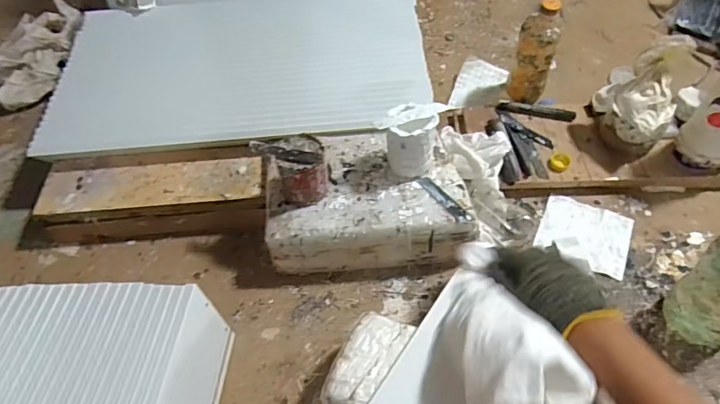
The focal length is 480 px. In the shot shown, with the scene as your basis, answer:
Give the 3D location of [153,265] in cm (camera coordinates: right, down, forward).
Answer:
(-30.5, 9.4, 71.2)

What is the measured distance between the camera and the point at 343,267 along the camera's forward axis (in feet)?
2.259

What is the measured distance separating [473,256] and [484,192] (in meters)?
0.195

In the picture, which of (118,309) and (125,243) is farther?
(125,243)

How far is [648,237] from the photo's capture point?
2.396 feet

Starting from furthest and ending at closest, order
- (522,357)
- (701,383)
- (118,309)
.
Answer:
(701,383)
(118,309)
(522,357)

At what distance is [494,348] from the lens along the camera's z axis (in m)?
0.420

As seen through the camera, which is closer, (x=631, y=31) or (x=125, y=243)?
(x=125, y=243)

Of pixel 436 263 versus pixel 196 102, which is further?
pixel 196 102

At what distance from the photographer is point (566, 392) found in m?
0.404

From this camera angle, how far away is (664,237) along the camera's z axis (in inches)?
28.73

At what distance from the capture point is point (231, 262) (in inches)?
28.08

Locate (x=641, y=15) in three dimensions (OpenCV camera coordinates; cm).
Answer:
(61.8, -41.0, 106.0)

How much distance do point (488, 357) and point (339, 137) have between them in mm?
422

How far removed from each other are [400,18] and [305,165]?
434 millimetres

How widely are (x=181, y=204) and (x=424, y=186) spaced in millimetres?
352

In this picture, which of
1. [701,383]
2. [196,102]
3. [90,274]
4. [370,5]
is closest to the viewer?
[701,383]

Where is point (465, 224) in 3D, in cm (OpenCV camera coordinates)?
(14.0, 3.0, 63.8)

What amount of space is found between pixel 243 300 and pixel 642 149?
26.44 inches

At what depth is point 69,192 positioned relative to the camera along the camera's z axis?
2.331 ft

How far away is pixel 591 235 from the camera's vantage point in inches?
28.69

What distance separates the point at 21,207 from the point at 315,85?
530 millimetres

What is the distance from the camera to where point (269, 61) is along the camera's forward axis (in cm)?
88.2
